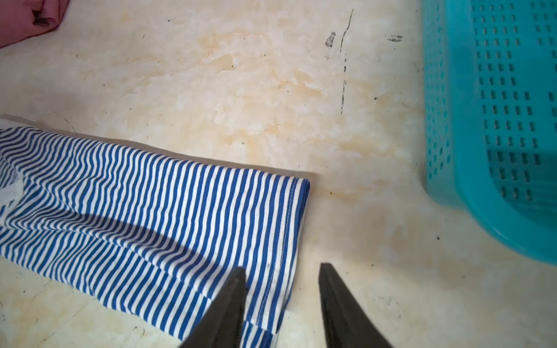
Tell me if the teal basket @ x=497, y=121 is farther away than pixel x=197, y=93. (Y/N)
N

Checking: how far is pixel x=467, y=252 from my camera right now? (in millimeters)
About 166 mm.

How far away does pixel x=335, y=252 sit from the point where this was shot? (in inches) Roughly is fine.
The depth is 7 in.

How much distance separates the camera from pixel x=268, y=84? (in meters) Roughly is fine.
I'd say 0.26 m.

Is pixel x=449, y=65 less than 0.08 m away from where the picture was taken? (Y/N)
N

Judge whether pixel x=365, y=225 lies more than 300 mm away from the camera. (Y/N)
N

